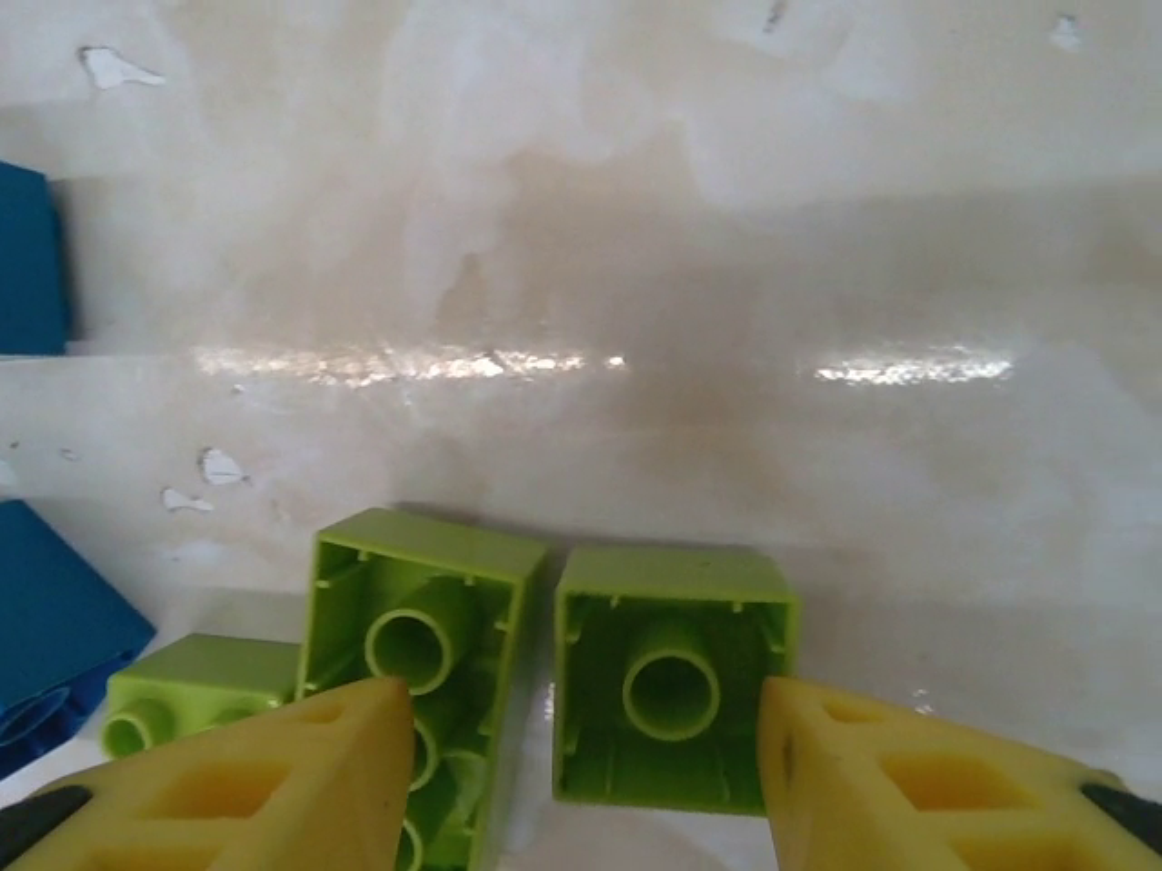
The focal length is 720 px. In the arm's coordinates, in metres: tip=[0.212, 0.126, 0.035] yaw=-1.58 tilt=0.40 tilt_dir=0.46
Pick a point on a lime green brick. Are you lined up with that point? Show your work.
Lime green brick: pixel (672, 634)
Spot straight below the gripper: (605, 663)
Gap right in the image ≈ 0.011 m
Gap up in the image ≈ 0.008 m
Image right, in the arm's axes = (cos(yaw), sin(yaw)) = (cos(-1.58), sin(-1.58)) = (-0.009, -1.000)
Image up, in the arm's axes = (-sin(yaw), cos(yaw)) = (1.000, -0.009)
Move = gap right * image right + gap up * image up = 0.011 * (-0.009, -1.000) + 0.008 * (1.000, -0.009) = (0.008, -0.011) m
Target = tip + move = (0.212, 0.126) + (0.008, -0.011) = (0.220, 0.115) m
Distance to move = sqrt(0.008^2 + (-0.011)^2) = 0.014 m
Lined up (within 0.02 m)? 0.014 < 0.02, so yes
